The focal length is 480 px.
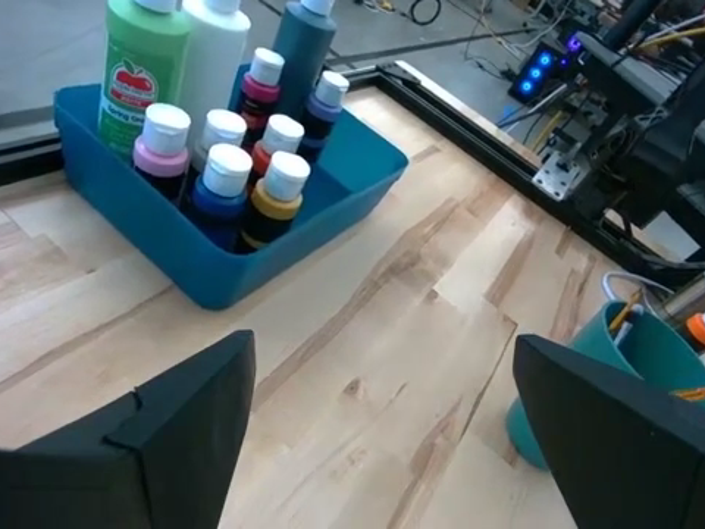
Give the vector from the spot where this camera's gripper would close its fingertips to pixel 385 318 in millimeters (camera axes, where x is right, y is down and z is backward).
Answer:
(20, 25, -291)

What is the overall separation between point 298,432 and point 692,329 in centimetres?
42.2

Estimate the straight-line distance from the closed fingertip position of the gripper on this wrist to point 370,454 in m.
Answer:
0.224

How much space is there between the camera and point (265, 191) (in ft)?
1.050

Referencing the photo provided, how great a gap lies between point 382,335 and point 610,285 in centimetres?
38.7

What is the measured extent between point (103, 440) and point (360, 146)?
1.482 ft

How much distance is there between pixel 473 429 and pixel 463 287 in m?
0.159

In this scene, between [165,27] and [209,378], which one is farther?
[165,27]

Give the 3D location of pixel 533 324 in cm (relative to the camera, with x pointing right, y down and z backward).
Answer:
(18.4, 6.0, -48.4)

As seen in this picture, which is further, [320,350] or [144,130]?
[320,350]

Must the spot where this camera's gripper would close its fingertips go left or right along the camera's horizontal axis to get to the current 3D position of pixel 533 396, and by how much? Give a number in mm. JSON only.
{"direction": "right", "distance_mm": 29}

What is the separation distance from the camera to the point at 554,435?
3.57 inches

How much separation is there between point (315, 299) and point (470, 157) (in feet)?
1.410

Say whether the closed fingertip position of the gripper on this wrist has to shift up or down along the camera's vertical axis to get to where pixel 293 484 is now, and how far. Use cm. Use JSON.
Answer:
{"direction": "down", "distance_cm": 10.7}

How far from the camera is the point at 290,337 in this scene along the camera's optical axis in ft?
1.131

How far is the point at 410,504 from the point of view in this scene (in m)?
0.295

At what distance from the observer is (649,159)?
59.5 cm

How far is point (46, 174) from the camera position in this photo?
350 millimetres

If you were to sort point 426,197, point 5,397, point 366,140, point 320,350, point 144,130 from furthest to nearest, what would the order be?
point 426,197 > point 366,140 > point 320,350 > point 144,130 > point 5,397

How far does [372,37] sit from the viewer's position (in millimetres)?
3698

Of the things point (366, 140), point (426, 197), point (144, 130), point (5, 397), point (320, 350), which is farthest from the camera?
point (426, 197)

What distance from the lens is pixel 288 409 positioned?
1.002 feet

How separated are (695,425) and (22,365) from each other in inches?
11.73

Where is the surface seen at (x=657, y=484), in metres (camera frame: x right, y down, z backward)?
(0.042, 0.030, -0.066)

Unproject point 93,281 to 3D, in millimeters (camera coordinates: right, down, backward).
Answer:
(-170, 11, -307)

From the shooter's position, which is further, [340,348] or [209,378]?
[340,348]

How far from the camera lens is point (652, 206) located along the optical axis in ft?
3.077
